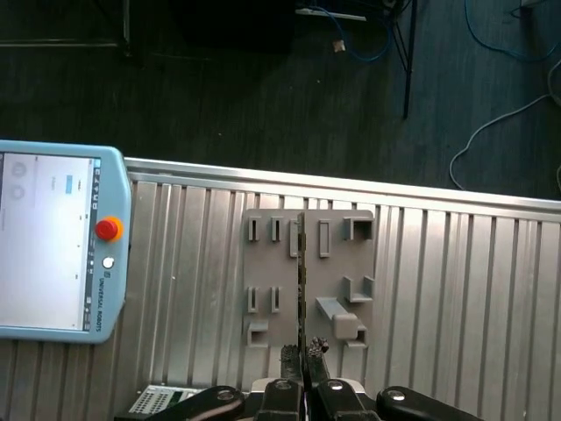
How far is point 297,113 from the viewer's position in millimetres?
1382

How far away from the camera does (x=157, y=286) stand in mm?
553

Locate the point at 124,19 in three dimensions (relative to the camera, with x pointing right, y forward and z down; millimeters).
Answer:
(-581, 1286, -732)

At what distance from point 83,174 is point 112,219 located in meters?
0.083

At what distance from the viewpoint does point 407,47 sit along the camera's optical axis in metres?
1.358

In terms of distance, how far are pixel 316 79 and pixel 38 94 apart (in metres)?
1.104

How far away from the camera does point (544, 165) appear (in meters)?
1.428

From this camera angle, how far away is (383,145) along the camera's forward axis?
1.392 meters

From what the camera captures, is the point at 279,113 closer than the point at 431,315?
No

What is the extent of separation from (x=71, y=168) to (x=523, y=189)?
159.9 cm

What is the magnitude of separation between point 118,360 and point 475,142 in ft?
4.826

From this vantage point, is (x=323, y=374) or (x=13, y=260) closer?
(x=323, y=374)

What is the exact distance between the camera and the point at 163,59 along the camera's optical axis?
1.378 meters

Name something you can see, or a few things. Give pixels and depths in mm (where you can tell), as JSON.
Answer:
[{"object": "grey holder tray", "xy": [337, 263], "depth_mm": 557}, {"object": "teach pendant", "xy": [52, 241], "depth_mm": 516}, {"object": "ribbed metal table", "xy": [456, 290], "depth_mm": 570}, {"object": "ram", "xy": [301, 279]}]

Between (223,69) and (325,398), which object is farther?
(223,69)

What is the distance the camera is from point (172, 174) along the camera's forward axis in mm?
560

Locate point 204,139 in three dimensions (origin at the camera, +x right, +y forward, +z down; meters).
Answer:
(-0.293, 1.366, -0.296)

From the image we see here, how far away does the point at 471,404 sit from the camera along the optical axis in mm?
565
